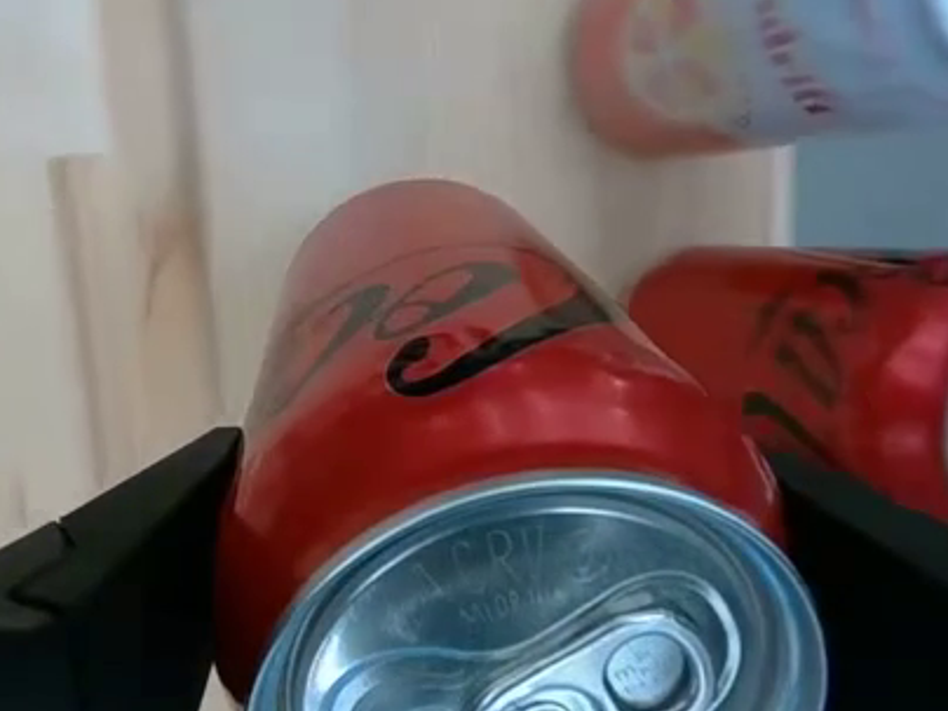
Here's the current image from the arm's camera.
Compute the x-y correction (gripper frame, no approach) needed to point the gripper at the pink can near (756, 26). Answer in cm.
In the gripper frame, pointing the fingers straight at the pink can near (756, 26) calls for a shift of 6.3 centimetres to the right and 6.0 centimetres up.
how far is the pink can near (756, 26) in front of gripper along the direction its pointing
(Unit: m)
Along where the gripper points, the separation between its tips and the pink can near (756, 26) is 0.080 metres.
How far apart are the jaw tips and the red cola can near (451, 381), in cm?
The red cola can near (451, 381) is located 4.0 centimetres from the end effector's fingertips.
